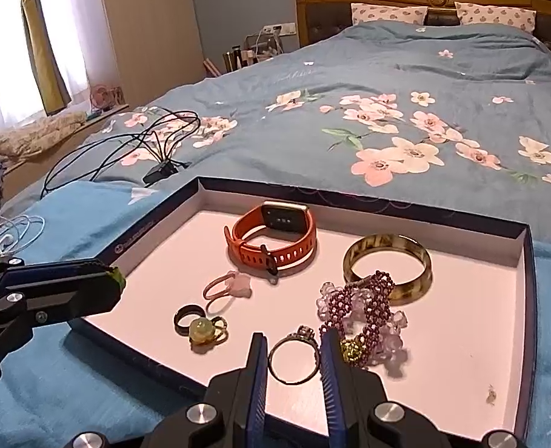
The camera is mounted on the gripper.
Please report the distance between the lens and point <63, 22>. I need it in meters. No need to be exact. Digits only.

2.04

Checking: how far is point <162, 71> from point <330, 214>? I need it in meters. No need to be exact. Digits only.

2.65

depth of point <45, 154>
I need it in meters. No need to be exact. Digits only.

1.88

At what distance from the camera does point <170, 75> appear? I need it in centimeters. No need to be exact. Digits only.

260

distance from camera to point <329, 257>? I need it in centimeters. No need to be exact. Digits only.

27

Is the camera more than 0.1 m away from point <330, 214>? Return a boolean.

true

